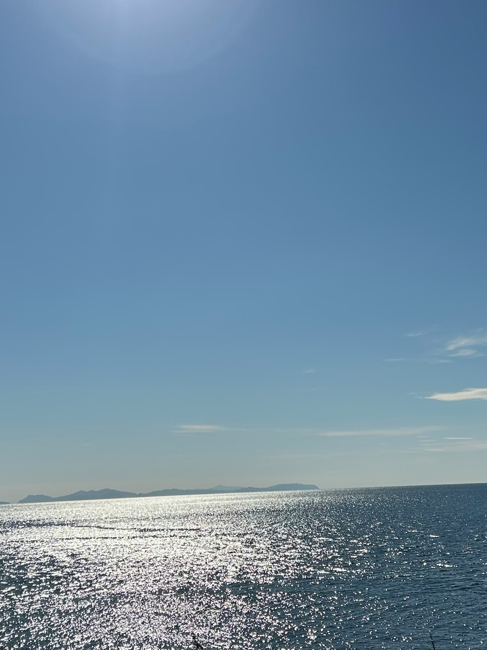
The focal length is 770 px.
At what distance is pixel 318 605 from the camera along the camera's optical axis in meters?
54.1

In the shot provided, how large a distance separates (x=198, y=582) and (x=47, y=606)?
16.6 meters

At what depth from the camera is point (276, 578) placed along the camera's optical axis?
72048 millimetres

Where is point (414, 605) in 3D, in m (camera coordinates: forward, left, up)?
(51.60, -11.95, -19.96)

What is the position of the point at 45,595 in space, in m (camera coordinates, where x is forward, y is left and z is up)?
(68.26, 17.82, -24.99)

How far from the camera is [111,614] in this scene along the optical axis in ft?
185

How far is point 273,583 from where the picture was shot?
68.5 meters

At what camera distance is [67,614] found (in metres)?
57.5

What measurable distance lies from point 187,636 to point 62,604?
802 inches

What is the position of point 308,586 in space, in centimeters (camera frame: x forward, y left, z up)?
(6515, -573, -2333)

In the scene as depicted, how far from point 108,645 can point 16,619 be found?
13243mm

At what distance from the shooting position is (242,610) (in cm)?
5444

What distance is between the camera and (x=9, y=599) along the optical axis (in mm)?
65843

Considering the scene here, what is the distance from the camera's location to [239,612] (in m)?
54.0

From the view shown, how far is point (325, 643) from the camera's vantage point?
40963mm

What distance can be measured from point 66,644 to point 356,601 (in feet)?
69.5
